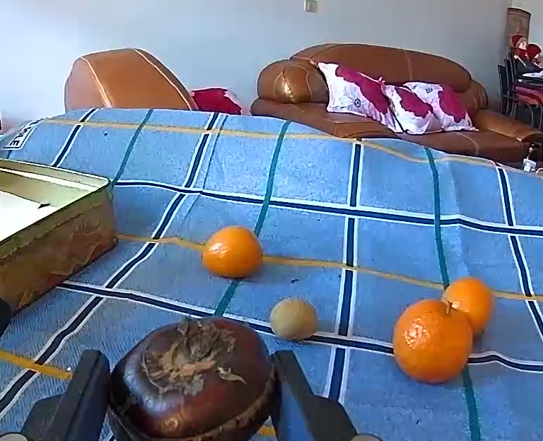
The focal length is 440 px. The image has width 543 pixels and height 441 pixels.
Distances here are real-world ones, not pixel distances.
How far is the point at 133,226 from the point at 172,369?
0.899ft

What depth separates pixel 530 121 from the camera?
10.603 ft

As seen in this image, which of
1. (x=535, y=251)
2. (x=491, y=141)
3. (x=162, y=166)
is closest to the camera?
(x=535, y=251)

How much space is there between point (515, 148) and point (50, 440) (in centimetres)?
333.4

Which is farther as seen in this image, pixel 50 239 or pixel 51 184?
pixel 51 184

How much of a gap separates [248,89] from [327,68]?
55.7cm

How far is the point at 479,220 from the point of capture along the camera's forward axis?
363 mm

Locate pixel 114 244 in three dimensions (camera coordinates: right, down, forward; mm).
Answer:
(-123, 19, 328)

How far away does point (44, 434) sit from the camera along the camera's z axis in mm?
68

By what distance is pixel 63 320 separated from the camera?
0.782ft

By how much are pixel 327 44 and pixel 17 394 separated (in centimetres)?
299.1

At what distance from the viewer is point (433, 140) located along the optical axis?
2436 mm

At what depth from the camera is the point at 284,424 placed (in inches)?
3.74

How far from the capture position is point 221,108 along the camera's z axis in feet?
6.681

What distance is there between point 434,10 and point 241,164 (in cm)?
357.5

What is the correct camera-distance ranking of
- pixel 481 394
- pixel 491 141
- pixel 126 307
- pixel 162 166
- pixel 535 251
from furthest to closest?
pixel 491 141
pixel 162 166
pixel 535 251
pixel 126 307
pixel 481 394

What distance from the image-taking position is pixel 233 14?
2524 millimetres

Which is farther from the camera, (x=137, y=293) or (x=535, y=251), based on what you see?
(x=535, y=251)

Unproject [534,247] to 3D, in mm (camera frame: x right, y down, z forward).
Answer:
(240, 19, 339)

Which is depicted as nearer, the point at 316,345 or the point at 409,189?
the point at 316,345

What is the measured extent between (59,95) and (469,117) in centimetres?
285.0

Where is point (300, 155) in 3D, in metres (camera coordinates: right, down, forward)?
(0.029, -0.062, 0.411)

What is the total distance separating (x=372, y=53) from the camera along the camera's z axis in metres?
2.823
